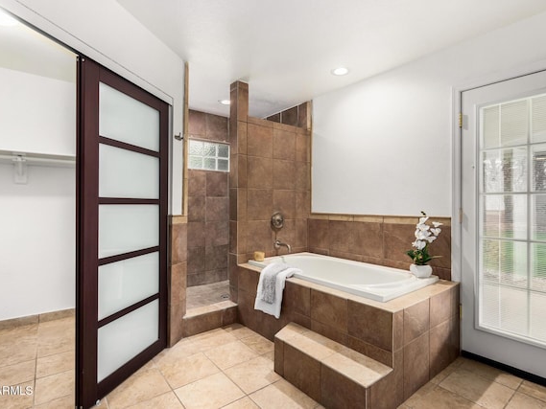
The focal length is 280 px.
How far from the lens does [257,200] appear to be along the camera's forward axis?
10.9ft

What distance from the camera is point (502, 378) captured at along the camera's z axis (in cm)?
205

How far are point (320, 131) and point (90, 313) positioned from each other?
303 cm

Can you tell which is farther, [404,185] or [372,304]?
[404,185]

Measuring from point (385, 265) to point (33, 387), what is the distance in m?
3.03

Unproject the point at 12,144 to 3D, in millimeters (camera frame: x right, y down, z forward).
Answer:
(-2387, -555, 2576)

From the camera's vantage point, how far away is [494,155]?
88.5 inches

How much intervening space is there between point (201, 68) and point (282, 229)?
2018 mm

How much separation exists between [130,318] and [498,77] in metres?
3.35

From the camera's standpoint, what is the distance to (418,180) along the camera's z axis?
2671mm

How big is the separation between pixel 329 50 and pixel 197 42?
114 cm

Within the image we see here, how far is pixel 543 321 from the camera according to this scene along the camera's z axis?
2.00m

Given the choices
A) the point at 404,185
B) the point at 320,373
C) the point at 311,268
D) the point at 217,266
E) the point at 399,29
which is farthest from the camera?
the point at 217,266

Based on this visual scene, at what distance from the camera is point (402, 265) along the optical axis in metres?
2.77

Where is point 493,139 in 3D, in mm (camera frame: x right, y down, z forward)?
(1763, -521, 2261)

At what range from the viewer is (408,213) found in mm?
2747

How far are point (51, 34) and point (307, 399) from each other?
8.54 ft

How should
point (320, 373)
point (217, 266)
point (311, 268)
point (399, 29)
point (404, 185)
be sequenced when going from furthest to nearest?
point (217, 266)
point (311, 268)
point (404, 185)
point (399, 29)
point (320, 373)

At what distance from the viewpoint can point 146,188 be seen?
7.42 feet

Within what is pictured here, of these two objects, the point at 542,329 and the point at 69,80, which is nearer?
the point at 542,329

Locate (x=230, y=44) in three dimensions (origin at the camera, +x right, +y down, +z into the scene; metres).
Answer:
(-0.36, -1.37, 2.40)

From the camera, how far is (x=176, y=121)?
2.61m
